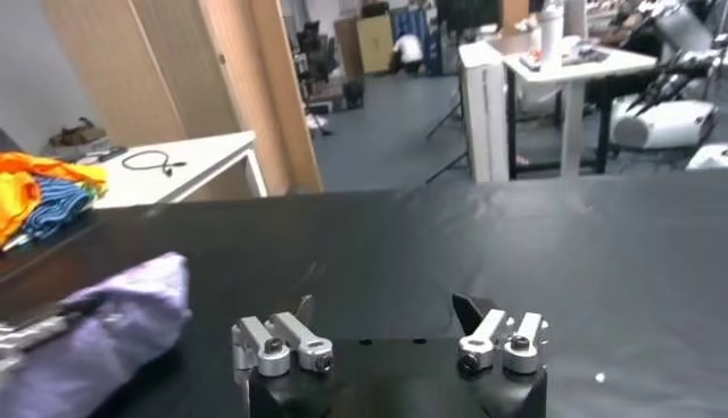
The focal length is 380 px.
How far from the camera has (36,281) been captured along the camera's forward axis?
2.057ft

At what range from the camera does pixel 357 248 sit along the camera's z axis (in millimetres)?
530

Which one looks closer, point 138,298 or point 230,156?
point 138,298

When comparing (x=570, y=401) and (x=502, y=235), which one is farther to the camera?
(x=502, y=235)

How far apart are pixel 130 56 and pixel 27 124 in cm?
227.9

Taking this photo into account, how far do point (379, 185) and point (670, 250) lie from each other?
2325 millimetres

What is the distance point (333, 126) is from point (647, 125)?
308.5cm

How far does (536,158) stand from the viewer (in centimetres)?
260.5

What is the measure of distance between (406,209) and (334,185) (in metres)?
2.28

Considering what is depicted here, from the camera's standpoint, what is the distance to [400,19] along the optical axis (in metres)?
6.67

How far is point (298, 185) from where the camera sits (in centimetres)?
263.6

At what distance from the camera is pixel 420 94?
16.599 feet

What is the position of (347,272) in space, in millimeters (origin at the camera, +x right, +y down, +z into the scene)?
(-25, 73, 485)

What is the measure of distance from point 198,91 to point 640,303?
225.9 centimetres

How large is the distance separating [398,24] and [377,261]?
281.35 inches

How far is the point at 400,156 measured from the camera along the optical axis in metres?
3.15

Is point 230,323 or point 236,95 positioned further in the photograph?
point 236,95

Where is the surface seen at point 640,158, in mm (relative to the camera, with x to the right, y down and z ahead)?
(1684, -350, 2279)

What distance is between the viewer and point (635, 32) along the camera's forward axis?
80.97 inches

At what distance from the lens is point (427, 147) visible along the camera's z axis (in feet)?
10.60

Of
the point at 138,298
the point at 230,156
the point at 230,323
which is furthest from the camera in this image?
the point at 230,156

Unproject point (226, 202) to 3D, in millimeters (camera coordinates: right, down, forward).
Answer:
(-286, -26, 767)

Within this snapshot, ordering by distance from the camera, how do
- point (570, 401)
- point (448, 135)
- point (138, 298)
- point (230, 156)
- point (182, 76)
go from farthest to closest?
point (448, 135)
point (182, 76)
point (230, 156)
point (138, 298)
point (570, 401)
